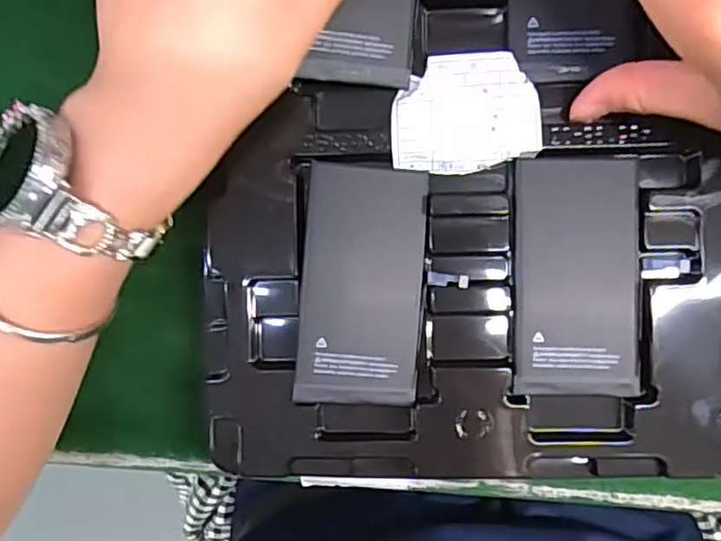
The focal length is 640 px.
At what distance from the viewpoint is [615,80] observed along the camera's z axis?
24.5 cm

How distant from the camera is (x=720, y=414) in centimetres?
25.7

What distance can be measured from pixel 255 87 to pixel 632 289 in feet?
0.55

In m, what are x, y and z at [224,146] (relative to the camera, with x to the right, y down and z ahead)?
(-0.050, -0.045, 0.235)

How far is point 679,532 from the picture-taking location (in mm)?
324

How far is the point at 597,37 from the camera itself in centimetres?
26.1

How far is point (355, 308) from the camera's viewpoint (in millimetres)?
266

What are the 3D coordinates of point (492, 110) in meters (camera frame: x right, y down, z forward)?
(0.054, -0.065, 0.260)

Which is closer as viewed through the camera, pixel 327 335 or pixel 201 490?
pixel 327 335

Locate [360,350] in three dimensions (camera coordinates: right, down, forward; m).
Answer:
(0.000, 0.033, 0.265)

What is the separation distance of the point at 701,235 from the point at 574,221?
49 mm

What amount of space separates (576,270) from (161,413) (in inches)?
7.89

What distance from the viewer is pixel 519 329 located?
0.27 meters

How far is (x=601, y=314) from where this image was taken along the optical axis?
0.26 meters

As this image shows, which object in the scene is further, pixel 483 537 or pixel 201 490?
pixel 201 490

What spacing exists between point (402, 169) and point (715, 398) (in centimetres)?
15.5

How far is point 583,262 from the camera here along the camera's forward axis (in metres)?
0.27

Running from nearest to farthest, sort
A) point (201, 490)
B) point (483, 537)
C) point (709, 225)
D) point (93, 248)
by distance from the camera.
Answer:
point (93, 248)
point (709, 225)
point (483, 537)
point (201, 490)

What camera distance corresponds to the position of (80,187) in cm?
21.4

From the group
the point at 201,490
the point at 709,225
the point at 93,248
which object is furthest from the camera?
the point at 201,490

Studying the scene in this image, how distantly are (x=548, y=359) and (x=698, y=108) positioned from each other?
10.9 centimetres

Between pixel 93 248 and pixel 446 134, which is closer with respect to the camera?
pixel 93 248

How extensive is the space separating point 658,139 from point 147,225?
0.655 feet
